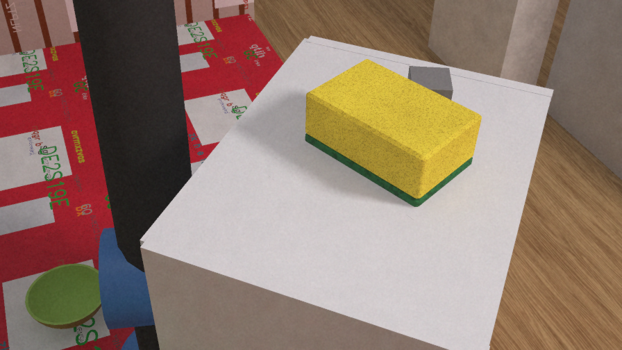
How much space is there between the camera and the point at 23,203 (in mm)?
936

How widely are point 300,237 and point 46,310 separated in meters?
0.498

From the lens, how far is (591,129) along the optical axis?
205.4 centimetres

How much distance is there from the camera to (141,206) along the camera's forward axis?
558mm

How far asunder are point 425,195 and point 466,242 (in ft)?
0.128

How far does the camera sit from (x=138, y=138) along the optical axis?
52.4 centimetres

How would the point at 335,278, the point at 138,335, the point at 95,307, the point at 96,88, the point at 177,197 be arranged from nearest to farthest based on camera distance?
the point at 335,278
the point at 177,197
the point at 96,88
the point at 138,335
the point at 95,307

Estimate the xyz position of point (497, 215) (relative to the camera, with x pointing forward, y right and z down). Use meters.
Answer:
(0.426, 0.112, 0.024)

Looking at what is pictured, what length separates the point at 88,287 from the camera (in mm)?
818

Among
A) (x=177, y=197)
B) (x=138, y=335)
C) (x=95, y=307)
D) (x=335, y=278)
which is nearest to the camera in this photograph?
(x=335, y=278)

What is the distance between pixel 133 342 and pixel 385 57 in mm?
399

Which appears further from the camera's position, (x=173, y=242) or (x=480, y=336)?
(x=173, y=242)

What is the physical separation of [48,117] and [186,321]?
75.0 cm

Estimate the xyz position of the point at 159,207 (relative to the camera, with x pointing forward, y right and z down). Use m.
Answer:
(0.562, -0.120, 0.026)

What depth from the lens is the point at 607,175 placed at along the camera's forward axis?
200.8cm

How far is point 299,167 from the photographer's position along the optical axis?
0.456 metres

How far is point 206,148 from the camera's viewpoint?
1032mm

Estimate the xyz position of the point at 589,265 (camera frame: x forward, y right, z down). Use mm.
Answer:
(1744, 687, 223)

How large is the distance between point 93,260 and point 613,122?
5.190ft

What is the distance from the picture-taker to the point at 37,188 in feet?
3.144

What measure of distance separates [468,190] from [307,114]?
0.371ft

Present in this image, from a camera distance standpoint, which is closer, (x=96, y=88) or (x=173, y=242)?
(x=173, y=242)
